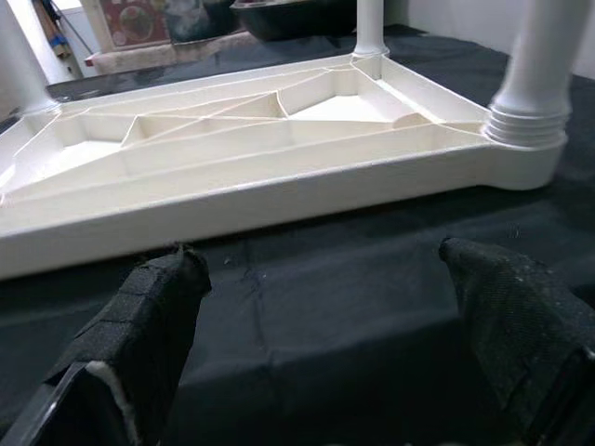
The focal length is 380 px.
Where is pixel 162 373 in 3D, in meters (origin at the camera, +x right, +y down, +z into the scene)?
(-0.027, 0.029, 0.073)

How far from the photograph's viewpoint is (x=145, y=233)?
213mm

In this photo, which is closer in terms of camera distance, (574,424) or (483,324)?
(574,424)

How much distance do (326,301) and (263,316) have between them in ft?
0.102

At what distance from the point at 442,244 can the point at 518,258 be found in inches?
1.26

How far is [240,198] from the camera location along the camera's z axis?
214mm

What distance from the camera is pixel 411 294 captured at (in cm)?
17.9

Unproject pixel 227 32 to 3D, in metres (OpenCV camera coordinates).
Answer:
(-0.202, -0.524, 1.018)

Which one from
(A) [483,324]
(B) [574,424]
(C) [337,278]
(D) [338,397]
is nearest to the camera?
(B) [574,424]

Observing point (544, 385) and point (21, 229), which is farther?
point (21, 229)

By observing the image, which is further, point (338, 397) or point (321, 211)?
point (321, 211)

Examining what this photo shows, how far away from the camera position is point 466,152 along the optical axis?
222mm

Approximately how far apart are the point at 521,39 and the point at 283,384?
0.720ft

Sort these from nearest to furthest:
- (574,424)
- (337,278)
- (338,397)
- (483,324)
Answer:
(574,424) → (483,324) → (338,397) → (337,278)

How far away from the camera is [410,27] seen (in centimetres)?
80.9

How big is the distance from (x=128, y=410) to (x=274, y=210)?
0.166 metres

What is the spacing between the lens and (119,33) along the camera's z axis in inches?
39.14

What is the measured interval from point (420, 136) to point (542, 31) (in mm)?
85

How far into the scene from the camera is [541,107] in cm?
21.3

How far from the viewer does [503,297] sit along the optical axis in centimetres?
7.6

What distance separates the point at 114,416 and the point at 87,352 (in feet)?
0.038

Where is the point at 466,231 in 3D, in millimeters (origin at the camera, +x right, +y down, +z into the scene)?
(92, 5, 209)

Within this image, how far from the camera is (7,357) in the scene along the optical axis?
17.4 centimetres
